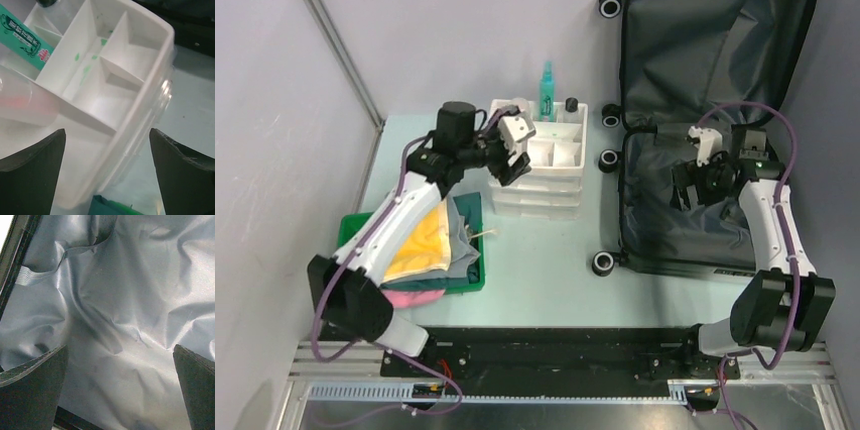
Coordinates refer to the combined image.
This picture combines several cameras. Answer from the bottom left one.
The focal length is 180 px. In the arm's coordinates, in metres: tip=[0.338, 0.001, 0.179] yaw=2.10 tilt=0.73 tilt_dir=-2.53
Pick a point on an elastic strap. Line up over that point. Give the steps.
Elastic strap: pixel (36, 274)
Going straight down, the gripper lands at: (127, 325)
Error right in the picture ~ -0.104 m
Error up in the picture ~ 0.069 m
Picture right, in the arm's axes = (cos(yaw), sin(yaw)) = (cos(2.10), sin(2.10)) = (-0.505, 0.863)
Picture up, in the arm's axes = (-sin(yaw), cos(yaw)) = (-0.863, -0.505)
Move = error right * picture right + error up * picture up = -0.104 * (-0.505, 0.863) + 0.069 * (-0.863, -0.505) = (-0.007, -0.125) m
Goal = tip + move = (0.338, 0.001) + (-0.007, -0.125) = (0.331, -0.124) m
Length of the move = sqrt((-0.007)**2 + (-0.125)**2) = 0.125 m
Lined up before the move (within 0.02 m)? 0.125 >= 0.02, so no
